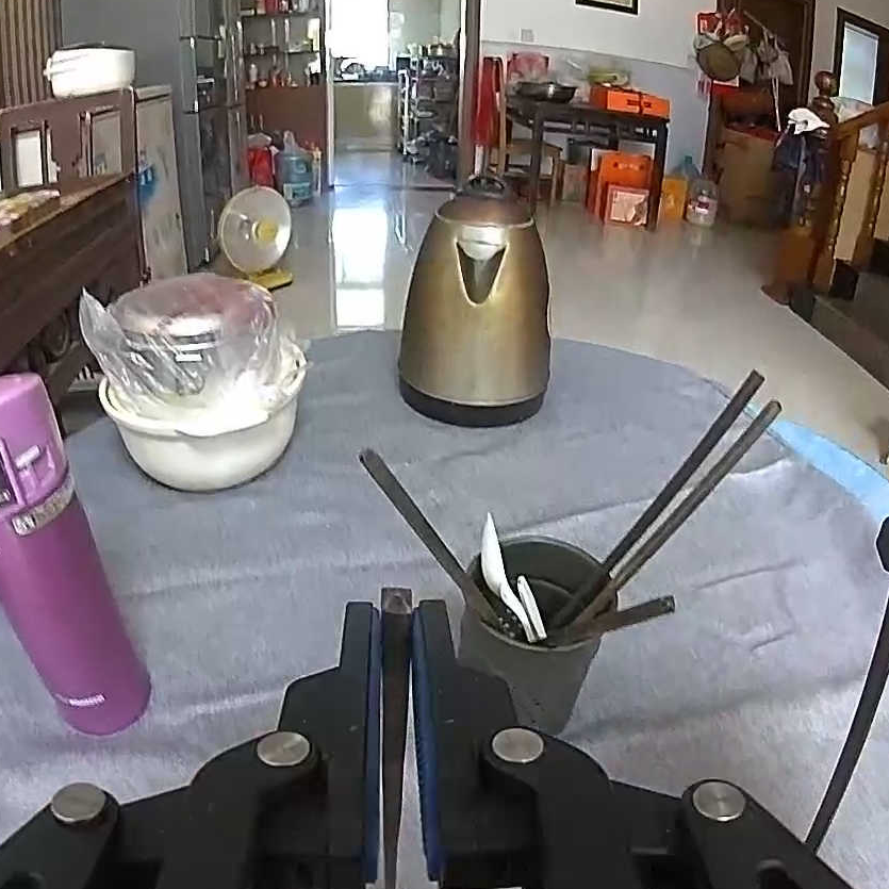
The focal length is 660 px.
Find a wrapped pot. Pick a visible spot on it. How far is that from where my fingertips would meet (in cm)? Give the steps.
Where the fingertips would meet: at (382, 622), depth ≈ 13.1 cm
Wrapped pot: at (203, 402), depth ≈ 48.8 cm
Ahead = object depth − fingertip depth = 48.8 − 13.1 = 35.7 cm
Right of the fingertips ≈ -13.8 cm
Down from the fingertips ≈ -7.2 cm
Straight-line distance = √(ahead² + right² + down²) = √(35.7² + (-13.8)² + (-7.2)²) = 38.9 cm
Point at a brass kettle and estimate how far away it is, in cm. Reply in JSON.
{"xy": [477, 313], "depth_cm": 57.9}
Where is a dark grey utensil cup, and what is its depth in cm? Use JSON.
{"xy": [529, 659], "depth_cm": 29.7}
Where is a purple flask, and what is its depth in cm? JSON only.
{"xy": [33, 553], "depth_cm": 26.6}
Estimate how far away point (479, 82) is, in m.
3.923
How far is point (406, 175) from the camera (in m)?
4.598
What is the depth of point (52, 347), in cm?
69.1
